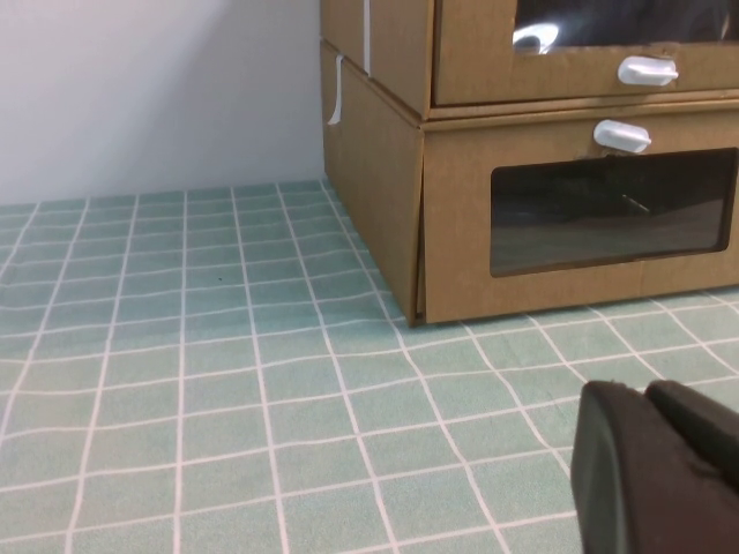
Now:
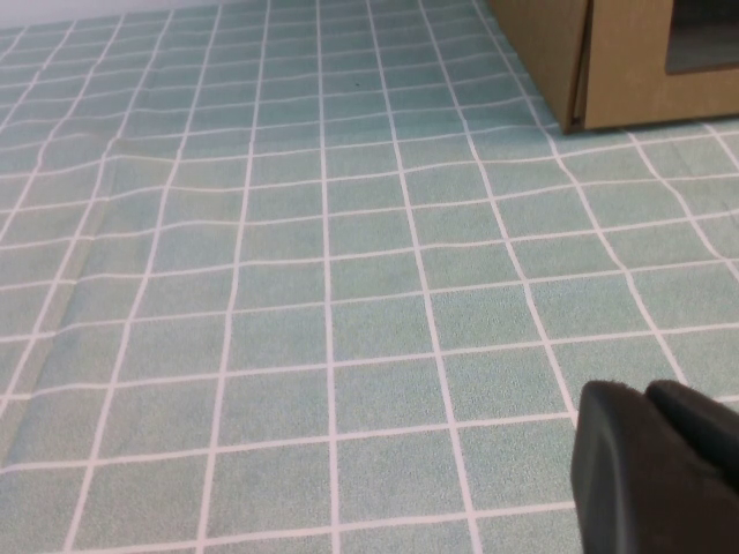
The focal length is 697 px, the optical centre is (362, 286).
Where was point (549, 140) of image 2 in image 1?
[396, 333]
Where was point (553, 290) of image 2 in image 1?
[401, 486]
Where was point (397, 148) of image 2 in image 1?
[256, 342]
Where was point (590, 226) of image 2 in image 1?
[434, 419]
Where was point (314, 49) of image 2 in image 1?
[180, 243]
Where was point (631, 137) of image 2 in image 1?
[467, 330]
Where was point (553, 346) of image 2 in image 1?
[401, 548]
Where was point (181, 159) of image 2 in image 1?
[33, 360]
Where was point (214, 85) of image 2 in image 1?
[74, 280]
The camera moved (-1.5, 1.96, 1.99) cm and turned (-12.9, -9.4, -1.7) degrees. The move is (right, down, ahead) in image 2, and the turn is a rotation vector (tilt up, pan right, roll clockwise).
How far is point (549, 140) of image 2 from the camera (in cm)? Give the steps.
Match in image 1: (396, 333)
Lens distortion: small
Corrected for the turn = (396, 333) rotated by (12.9, 9.4, 1.7) degrees = (515, 177)
Shift in y = 177 - 140 = 37 px
Pixels from centre = 177 - 286 = -109 px
Depth = (focal length * move down - pixels from centre * move ahead) / shift = (697 * 1.96 - (-109) * 1.99) / 37 = (1366.12 - (-216.91)) / 37 = 1583.03 / 37 = 42.8 cm
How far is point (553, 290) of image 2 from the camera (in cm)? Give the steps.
Match in image 1: (401, 486)
Lens distortion: small
Corrected for the turn = (401, 486) rotated by (12.9, 9.4, 1.7) degrees = (511, 329)
Shift in x = 511 - 553 = -42 px
Pixels from centre = 511 - 362 = 149 px
Depth = (focal length * move right - pixels from centre * move ahead) / shift = (697 * (-1.5) - 149 * 1.99) / (-42) = (-1045.5 - 296.51) / (-42) = -1342.01 / (-42) = 32.0 cm
